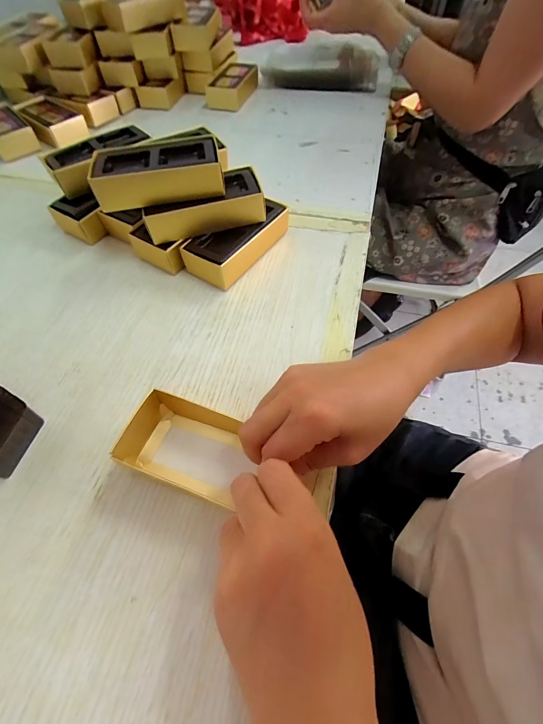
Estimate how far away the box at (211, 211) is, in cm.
33.5
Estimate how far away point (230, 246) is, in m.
0.339
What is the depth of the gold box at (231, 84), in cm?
58.6
